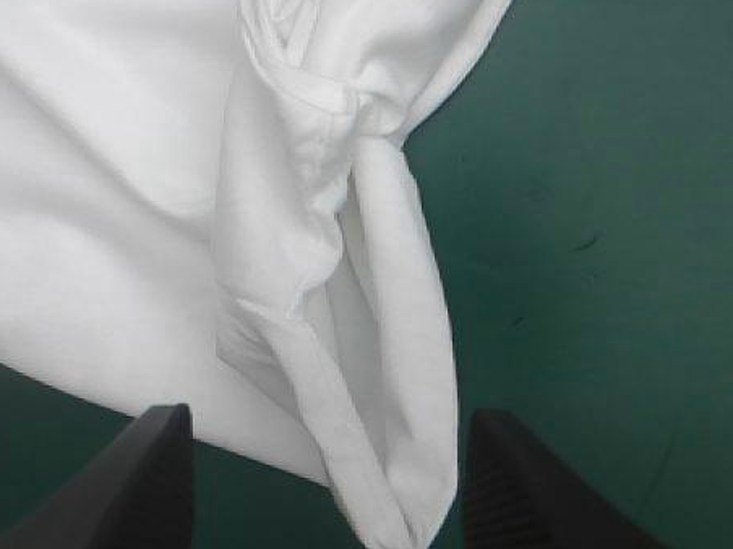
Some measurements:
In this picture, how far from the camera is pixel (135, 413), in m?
Looking through the camera, pixel (135, 413) is about 0.267m away.
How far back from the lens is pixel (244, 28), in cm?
From the viewpoint of this photo, pixel (244, 28) is 24.7cm away.
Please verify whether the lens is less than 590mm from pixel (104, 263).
yes
